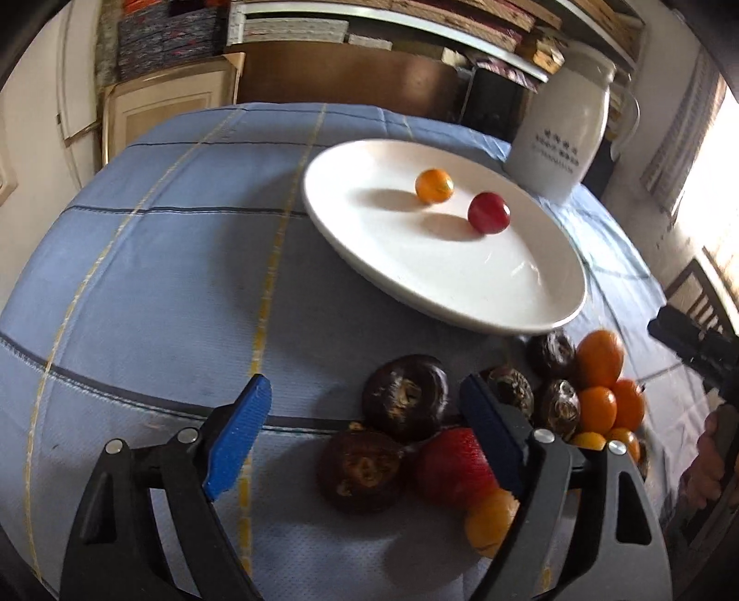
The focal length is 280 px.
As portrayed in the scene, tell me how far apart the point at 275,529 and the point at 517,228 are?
32.5 cm

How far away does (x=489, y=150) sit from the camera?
46.4 centimetres

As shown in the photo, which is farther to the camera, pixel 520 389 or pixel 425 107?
pixel 425 107

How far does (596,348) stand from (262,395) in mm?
208

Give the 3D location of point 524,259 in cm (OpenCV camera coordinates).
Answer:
(15.1, -4.3, 23.7)

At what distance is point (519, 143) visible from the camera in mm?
366

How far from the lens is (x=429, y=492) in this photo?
9.5 centimetres

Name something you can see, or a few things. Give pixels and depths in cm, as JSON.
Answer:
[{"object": "white thermos jug", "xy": [560, 134], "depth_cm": 29.5}, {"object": "red fruit", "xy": [488, 213], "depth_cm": 22.5}, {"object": "blue tablecloth", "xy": [161, 277], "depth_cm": 15.9}, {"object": "small orange fruit", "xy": [434, 186], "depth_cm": 24.1}, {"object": "white plate", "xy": [545, 296], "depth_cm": 20.4}]

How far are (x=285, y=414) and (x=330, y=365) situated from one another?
3.7 centimetres

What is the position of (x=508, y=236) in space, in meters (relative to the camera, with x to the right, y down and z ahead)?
(0.144, -0.068, 0.256)

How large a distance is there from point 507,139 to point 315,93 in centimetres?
80.9

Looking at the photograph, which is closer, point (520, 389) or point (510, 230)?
point (520, 389)

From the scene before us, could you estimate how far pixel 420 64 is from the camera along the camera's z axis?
0.779 meters

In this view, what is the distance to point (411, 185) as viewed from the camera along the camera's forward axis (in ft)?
0.900

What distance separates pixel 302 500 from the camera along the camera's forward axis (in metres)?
0.103

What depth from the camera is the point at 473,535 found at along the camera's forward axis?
0.087 metres

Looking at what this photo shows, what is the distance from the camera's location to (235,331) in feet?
0.490

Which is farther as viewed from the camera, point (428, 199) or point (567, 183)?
point (567, 183)
